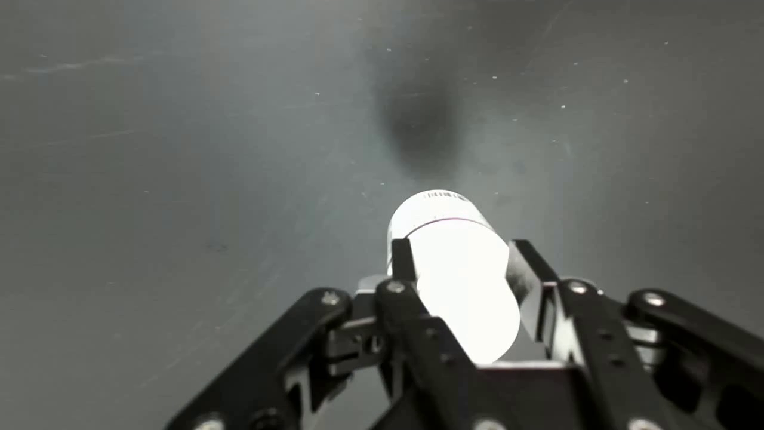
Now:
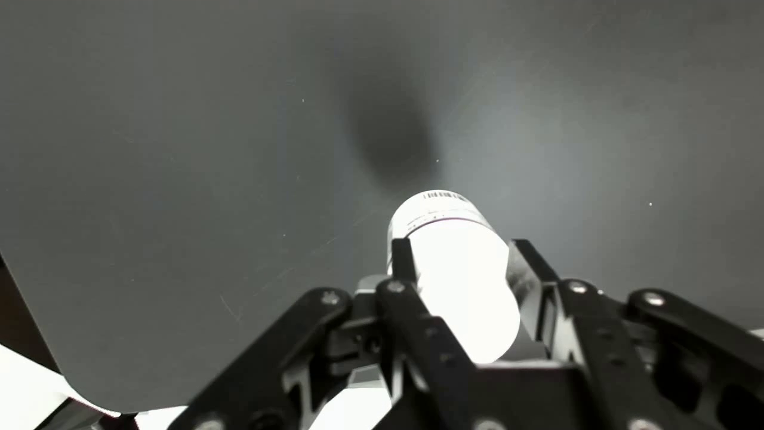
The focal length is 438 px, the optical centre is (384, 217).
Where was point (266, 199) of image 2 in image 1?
[93, 347]
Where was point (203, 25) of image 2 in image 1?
[26, 228]
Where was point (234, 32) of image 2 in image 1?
[50, 234]
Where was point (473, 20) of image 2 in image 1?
[224, 231]
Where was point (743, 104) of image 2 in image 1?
hidden
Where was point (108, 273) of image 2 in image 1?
out of view
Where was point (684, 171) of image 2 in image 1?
hidden
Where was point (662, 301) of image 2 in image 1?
on the gripper
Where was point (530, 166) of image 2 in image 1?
hidden
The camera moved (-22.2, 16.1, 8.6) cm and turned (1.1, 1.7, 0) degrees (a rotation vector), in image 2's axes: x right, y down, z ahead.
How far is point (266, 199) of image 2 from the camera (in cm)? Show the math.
Same point in image 1: (93, 347)
Lens distortion: small
Without the rotation = (93, 347) rotated by (-1.1, -1.7, 0) degrees = (72, 359)
Shift in x = 72 − 266 = -194 px
Pixels from centre = 72 − 384 = -312 px
Depth = (focal length × move right − pixels from centre × move ahead) / shift = (438 × (-22.2) − (-312) × 8.6) / (-194) = (-9723.6 − (-2683.2)) / (-194) = -7040.4 / (-194) = 36.3 cm
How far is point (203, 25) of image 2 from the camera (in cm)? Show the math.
Same point in image 1: (26, 228)
Lens distortion: small
Without the rotation = (26, 228) rotated by (-1.1, -1.7, 0) degrees = (4, 237)
Shift in y = 237 − 25 = 212 px
Pixels from centre = 237 − 217 = 20 px
Depth = (focal length × move down − pixels from centre × move ahead) / shift = (438 × 16.1 − 20 × 8.6) / 212 = (7051.8 − 172) / 212 = 6879.8 / 212 = 32.5 cm
